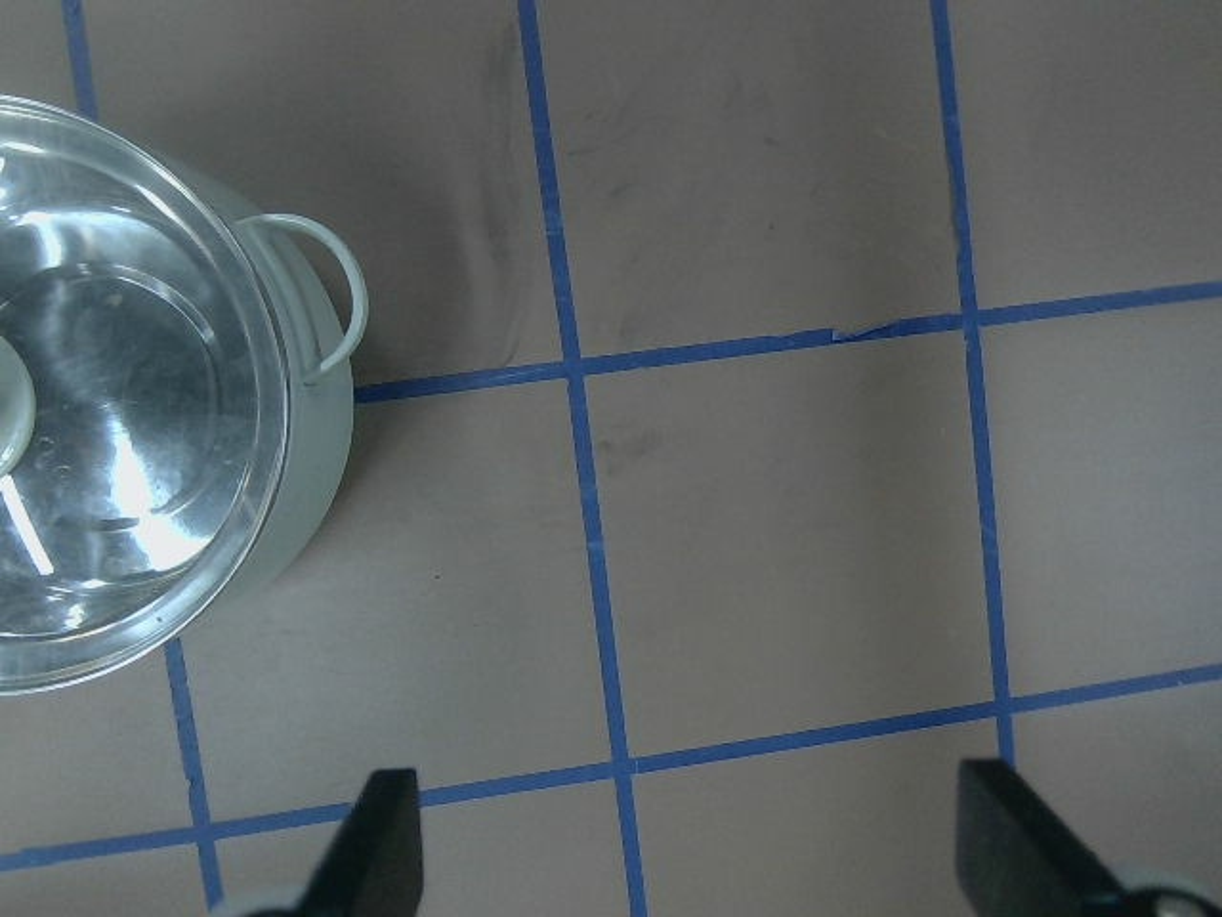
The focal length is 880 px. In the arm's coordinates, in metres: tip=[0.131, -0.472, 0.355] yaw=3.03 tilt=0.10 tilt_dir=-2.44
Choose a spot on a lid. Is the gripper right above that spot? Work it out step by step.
Lid: pixel (134, 421)
Spot straight below the gripper: (596, 546)
Gap right in the picture ≈ -0.237 m
Gap up in the picture ≈ 0.075 m
Picture right, in the arm's axes = (cos(yaw), sin(yaw)) = (cos(3.03), sin(3.03)) = (-0.994, 0.111)
Picture up, in the arm's axes = (-sin(yaw), cos(yaw)) = (-0.111, -0.994)
Move = gap right × picture right + gap up × picture up = -0.237 × (-0.994, 0.111) + 0.075 × (-0.111, -0.994) = (0.227, -0.101) m
New position = tip + move = (0.131, -0.472) + (0.227, -0.101) = (0.358, -0.573) m
Length of the move = √(0.227² + (-0.101)²) = 0.248 m
Lined up (within 0.02 m)? 0.248 ≥ 0.02, so no
